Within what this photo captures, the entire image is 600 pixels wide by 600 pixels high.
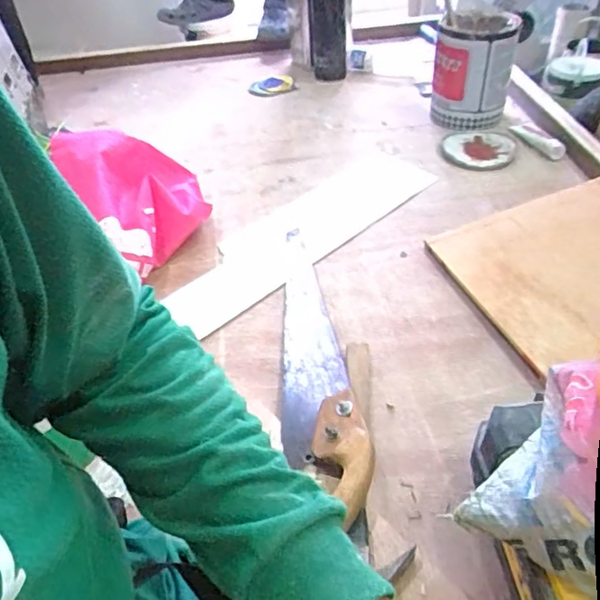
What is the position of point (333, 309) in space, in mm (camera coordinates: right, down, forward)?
(51, 14, 817)

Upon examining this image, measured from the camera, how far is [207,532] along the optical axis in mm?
301

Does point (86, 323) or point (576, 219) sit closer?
point (86, 323)

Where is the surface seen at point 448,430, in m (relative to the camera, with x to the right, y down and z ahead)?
(0.180, 0.159, 0.660)

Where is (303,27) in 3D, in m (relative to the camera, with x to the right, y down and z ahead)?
(0.009, -0.787, 1.571)

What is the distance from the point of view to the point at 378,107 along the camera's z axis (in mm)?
1370

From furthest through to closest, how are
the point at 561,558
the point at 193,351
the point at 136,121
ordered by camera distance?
the point at 136,121
the point at 561,558
the point at 193,351

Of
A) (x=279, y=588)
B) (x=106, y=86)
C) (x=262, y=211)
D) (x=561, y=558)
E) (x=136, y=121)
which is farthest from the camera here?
(x=106, y=86)

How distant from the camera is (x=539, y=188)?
1.057 metres

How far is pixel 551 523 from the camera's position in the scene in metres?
0.404

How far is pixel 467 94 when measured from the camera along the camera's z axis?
123.9 cm

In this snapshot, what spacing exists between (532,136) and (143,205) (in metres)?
0.847

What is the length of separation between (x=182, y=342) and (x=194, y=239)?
2.086 feet

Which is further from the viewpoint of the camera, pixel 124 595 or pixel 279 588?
pixel 124 595

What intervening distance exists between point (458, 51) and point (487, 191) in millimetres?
362

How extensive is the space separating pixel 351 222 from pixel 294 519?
74.5cm

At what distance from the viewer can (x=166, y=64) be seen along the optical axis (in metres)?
1.671

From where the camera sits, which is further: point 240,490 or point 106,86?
point 106,86

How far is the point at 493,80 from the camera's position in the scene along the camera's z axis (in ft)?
3.988

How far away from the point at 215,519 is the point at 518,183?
3.164ft

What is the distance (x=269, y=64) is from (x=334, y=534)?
5.110 feet

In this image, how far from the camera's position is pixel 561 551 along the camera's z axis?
0.403 m

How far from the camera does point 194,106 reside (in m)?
1.459
